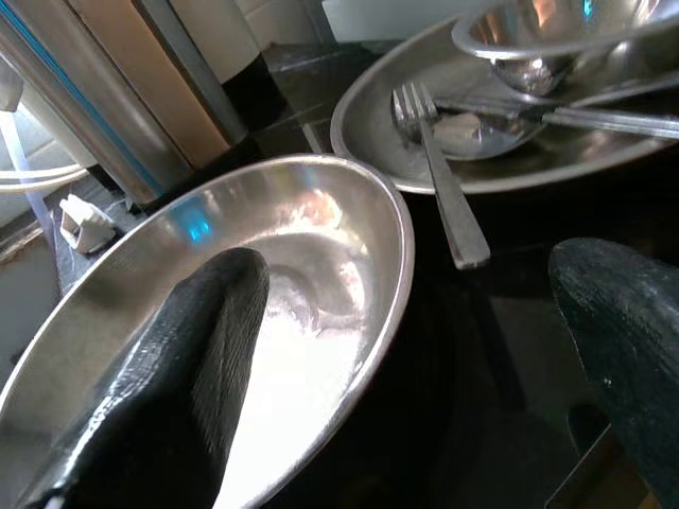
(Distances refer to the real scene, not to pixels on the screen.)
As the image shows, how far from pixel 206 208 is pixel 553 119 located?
0.17 m

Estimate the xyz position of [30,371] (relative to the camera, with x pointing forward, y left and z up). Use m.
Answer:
(0.185, 0.134, -0.054)

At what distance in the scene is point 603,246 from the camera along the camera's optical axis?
0.09m

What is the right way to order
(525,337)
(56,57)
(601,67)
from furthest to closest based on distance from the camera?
1. (56,57)
2. (601,67)
3. (525,337)

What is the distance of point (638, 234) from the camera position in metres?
0.14

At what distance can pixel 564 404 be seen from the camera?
0.382ft

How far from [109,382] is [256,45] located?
0.44 meters

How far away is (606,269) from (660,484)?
3.5cm

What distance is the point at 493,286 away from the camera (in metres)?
0.15

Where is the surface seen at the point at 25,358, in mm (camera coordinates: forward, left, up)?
(187, 138, -49)

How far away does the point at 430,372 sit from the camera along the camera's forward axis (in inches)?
5.60

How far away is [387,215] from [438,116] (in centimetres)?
9.0

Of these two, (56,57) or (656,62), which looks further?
(56,57)

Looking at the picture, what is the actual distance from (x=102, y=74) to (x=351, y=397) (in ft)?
0.89

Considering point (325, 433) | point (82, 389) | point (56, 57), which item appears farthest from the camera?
point (56, 57)

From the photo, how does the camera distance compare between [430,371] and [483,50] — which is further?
[483,50]

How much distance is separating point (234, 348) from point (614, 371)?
0.224 feet

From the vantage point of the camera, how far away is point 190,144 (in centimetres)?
31.2

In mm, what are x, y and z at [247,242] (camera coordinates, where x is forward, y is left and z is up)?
(222, 46, 4)

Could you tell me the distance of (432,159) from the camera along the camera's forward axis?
168 millimetres

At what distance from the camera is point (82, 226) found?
0.31 m

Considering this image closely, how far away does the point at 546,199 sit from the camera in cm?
15.5

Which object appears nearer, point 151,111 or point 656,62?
point 656,62
